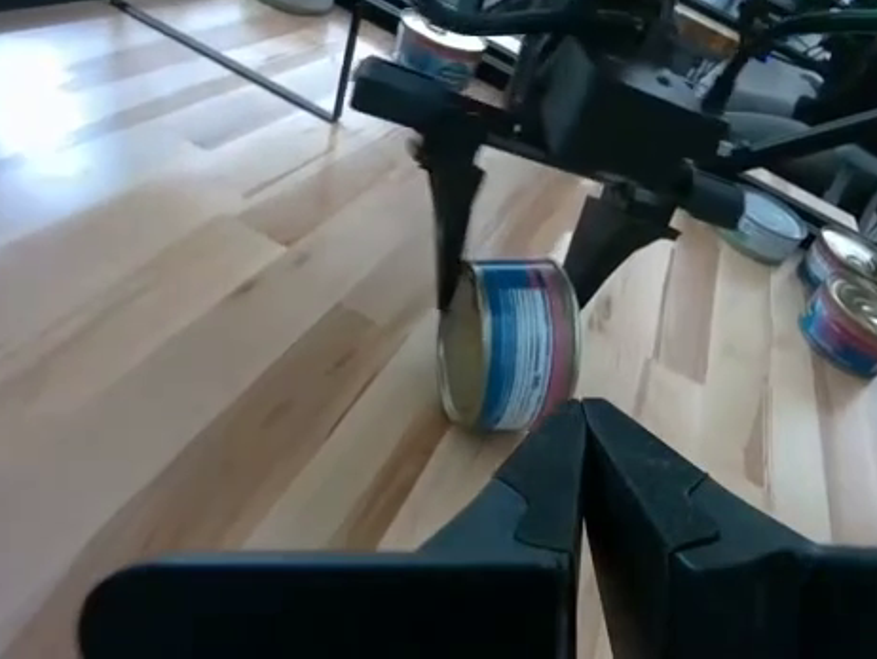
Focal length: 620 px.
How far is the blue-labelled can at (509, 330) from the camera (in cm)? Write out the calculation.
Physical size: about 7.6 cm
Edge pixels: (509, 261), (509, 430)
Apparent size = 430 - 261 = 169 px
Distance = focal length * physical size / apparent size = 620 * 7.6 / 169 = 27.9 cm
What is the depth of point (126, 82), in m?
0.413
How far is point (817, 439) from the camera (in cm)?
41.0
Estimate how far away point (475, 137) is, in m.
0.249
